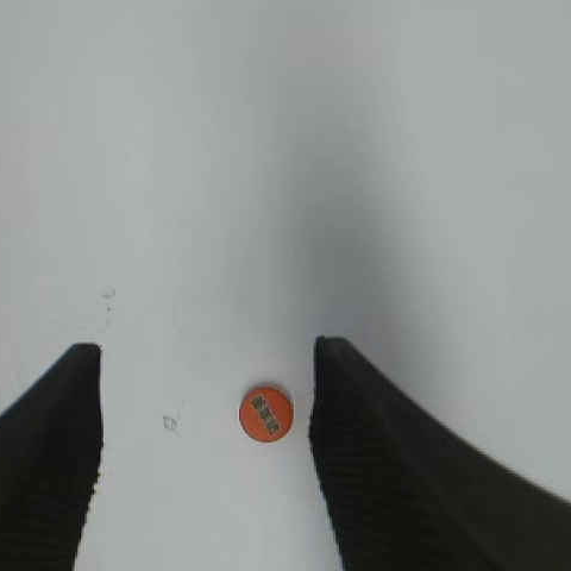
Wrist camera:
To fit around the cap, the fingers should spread three centimetres.
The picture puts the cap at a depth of thirty-one centimetres.
